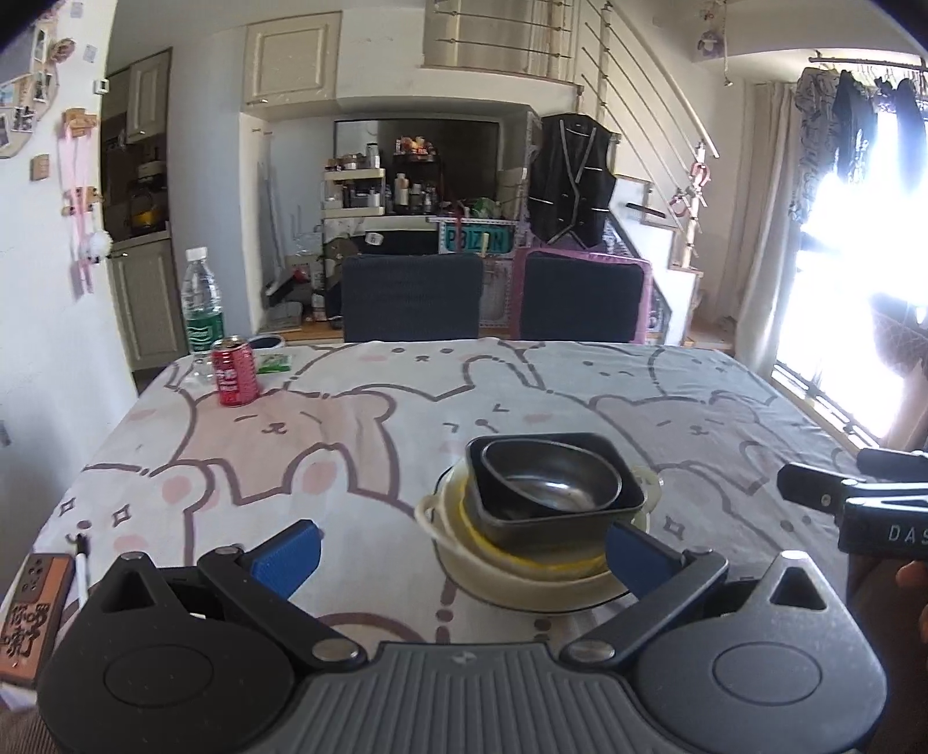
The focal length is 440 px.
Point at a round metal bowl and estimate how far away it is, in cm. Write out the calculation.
Pixel: (562, 477)
Endpoints: (481, 458), (619, 492)
Apparent size = √((619 - 481)² + (492 - 458)²) = 142 px
Physical size ≈ 12.0 cm
Distance from the camera = focal length × physical size / apparent size = 440 × 12.0 / 142 = 37.2 cm
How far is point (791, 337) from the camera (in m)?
2.501
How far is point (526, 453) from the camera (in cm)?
38.6
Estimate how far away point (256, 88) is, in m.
1.474
